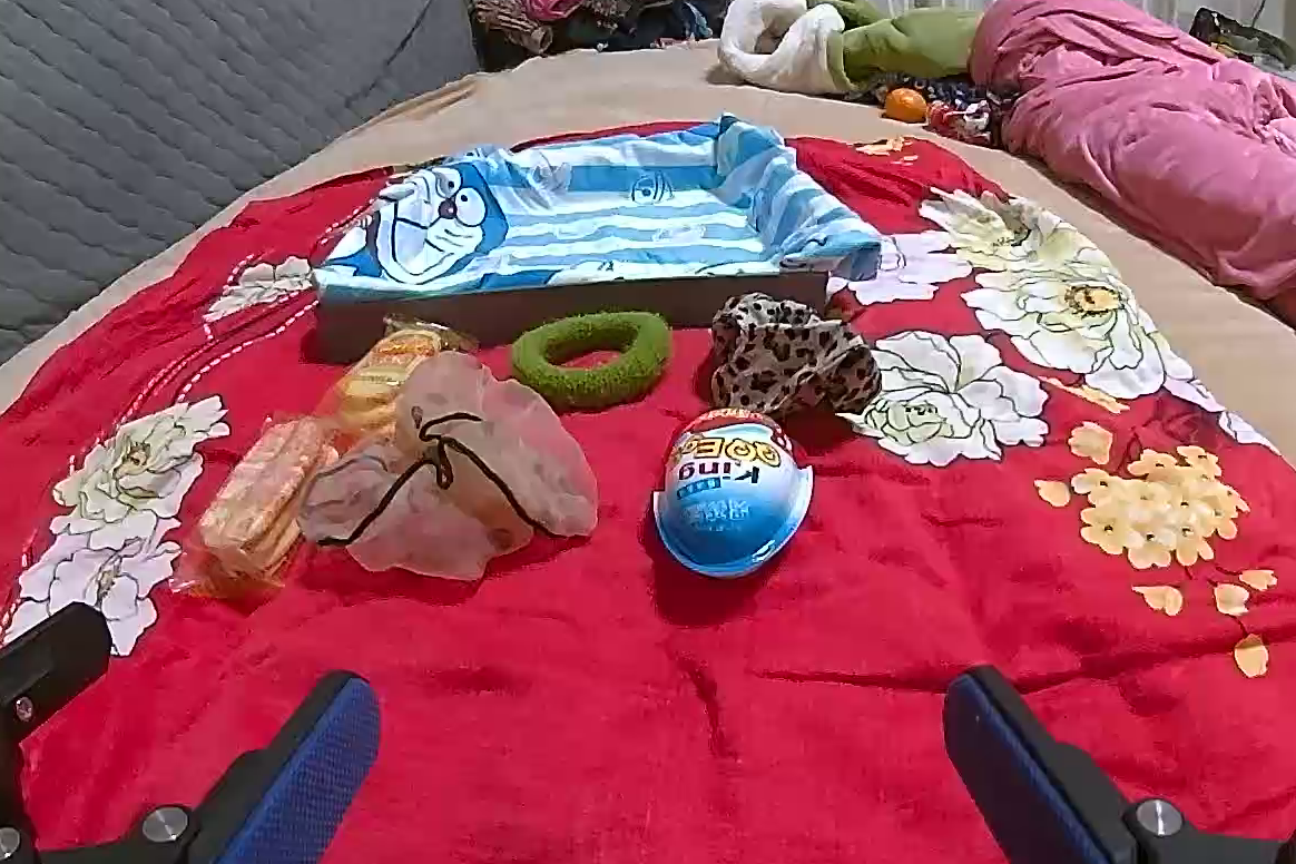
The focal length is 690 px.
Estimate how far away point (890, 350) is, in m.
0.332
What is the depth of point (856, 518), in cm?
24.1
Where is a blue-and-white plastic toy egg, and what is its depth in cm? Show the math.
Pixel: (730, 499)
Edge pixels: (706, 575), (759, 414)
Size in the image = √((759 - 706)² + (575 - 414)²) = 169 px
Real size ≈ 5.5 cm
Depth = focal length · real size / size in the image = 690 · 5.5 / 169 = 22.5 cm
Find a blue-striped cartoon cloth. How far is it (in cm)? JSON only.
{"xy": [718, 198], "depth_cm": 51.4}
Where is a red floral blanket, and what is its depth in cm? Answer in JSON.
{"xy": [663, 851], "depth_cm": 14.8}
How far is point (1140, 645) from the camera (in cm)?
17.7
